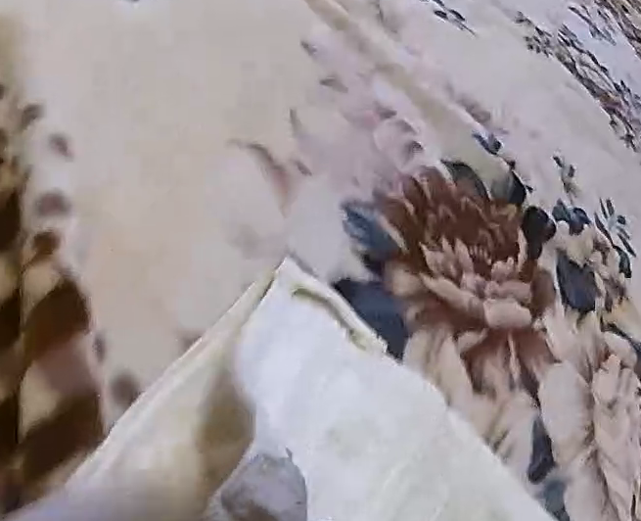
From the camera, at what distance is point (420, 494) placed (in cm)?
22.4

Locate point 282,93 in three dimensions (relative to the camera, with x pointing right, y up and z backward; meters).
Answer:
(-0.020, 0.097, -0.335)

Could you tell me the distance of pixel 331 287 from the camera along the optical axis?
0.279 m

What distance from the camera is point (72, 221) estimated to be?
0.219 m

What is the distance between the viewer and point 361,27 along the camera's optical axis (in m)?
0.430

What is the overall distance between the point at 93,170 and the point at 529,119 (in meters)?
0.404

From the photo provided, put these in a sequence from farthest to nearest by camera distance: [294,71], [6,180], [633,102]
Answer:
[633,102] > [294,71] > [6,180]

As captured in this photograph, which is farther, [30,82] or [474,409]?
[474,409]

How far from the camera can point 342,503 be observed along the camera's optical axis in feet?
0.659

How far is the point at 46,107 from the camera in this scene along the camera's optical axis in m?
0.243

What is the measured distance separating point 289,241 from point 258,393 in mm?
89

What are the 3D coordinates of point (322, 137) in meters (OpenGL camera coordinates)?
(0.002, 0.070, -0.333)

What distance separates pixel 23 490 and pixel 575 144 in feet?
1.826

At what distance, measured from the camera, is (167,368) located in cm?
20.8

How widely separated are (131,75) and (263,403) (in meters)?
0.180

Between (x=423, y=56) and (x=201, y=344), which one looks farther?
(x=423, y=56)

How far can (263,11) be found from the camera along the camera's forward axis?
1.234ft

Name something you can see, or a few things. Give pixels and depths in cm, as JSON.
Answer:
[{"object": "floral blanket", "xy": [257, 12], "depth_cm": 37.3}, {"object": "pants", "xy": [414, 492], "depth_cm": 22.3}]
